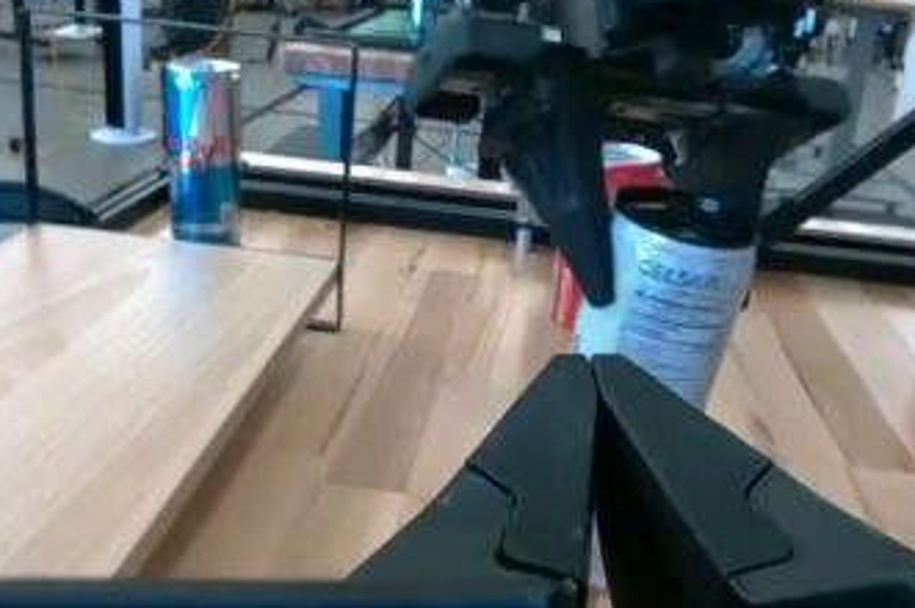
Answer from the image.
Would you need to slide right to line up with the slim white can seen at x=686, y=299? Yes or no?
yes
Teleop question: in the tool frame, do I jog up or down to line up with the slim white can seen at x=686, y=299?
down
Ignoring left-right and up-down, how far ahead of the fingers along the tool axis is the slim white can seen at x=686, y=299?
approximately 7.6 inches
